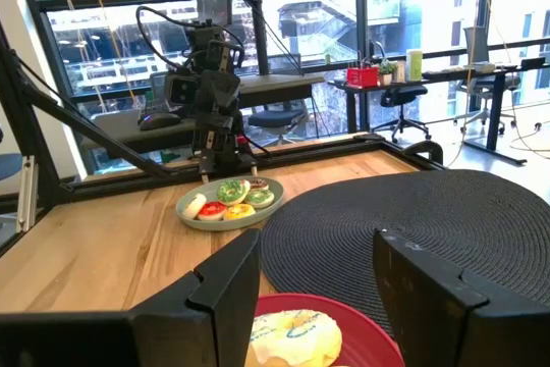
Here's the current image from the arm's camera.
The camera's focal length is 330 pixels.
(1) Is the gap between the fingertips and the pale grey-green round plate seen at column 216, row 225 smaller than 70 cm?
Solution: Yep.
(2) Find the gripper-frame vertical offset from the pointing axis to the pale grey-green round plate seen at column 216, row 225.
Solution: Down 17.5 cm.
